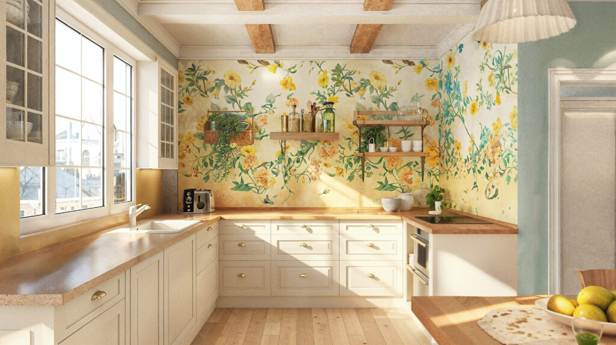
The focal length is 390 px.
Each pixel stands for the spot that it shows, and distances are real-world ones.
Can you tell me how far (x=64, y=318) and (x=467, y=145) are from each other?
10.6 ft

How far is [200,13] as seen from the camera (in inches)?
115

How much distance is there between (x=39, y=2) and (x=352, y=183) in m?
3.09

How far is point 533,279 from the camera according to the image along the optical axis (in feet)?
8.76

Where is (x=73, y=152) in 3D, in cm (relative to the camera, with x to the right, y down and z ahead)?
(-153, -13, 255)

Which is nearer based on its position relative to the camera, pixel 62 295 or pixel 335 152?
pixel 62 295

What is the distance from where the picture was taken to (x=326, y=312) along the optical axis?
356 cm

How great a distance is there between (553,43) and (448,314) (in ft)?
7.46

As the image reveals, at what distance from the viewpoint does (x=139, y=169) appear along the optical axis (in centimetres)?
354

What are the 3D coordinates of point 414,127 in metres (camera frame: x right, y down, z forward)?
(1.14, -0.48, 4.20)

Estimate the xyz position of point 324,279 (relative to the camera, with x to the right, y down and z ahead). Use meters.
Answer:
(0.15, 1.00, 3.63)

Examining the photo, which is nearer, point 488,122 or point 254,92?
point 488,122

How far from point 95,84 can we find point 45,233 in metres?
1.15

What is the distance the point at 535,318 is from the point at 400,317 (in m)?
2.38

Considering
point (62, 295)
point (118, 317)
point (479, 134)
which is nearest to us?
point (62, 295)

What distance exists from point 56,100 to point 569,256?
3.58 meters

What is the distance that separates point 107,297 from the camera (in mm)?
1722

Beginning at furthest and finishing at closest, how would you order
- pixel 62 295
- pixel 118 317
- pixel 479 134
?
pixel 479 134 > pixel 118 317 > pixel 62 295

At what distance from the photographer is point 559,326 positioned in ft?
3.72

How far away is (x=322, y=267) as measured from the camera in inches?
143

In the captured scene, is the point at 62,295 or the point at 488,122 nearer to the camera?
the point at 62,295

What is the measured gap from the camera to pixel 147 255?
2043mm

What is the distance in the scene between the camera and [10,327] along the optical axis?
1.36 meters
